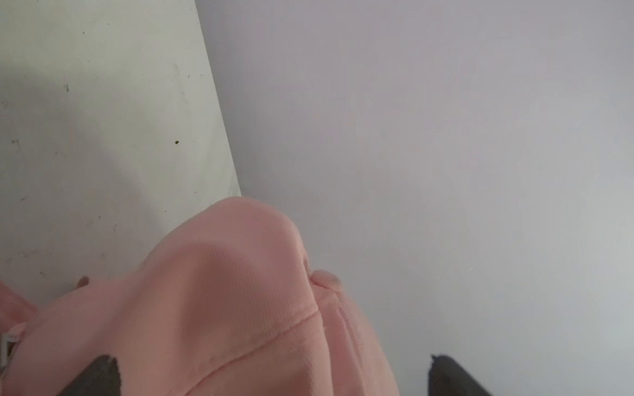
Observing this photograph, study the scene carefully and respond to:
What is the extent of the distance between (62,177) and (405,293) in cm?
49.5

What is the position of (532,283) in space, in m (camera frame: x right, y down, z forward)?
(0.295, 0.109, 0.553)

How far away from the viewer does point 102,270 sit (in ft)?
0.636

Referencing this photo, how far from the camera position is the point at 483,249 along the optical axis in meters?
0.545

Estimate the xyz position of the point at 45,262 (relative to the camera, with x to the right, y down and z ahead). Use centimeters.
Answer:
(-12.5, 2.8, 15.7)

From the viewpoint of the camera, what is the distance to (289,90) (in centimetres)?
50.1

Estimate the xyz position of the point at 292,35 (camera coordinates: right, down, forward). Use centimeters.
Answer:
(-3.5, -20.8, 48.1)

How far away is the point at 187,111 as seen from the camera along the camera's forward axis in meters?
0.337

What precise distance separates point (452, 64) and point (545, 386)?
46.1 cm

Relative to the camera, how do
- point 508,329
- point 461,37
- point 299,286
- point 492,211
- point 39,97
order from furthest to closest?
point 508,329 > point 492,211 > point 461,37 > point 39,97 > point 299,286

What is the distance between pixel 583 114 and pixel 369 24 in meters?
0.287

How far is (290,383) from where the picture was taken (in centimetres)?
13.0

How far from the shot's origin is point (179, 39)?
0.345 m

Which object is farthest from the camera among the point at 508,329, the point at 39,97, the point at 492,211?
the point at 508,329

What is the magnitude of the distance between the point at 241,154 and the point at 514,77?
0.373 m

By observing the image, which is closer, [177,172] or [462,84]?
[177,172]

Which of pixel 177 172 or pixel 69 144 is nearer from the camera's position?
pixel 69 144

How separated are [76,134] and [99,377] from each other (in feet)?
0.498

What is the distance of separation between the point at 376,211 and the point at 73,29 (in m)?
0.429

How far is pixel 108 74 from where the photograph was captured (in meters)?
0.224

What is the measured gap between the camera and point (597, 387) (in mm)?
588

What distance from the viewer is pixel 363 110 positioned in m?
0.503

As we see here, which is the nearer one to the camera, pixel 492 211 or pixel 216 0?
pixel 216 0
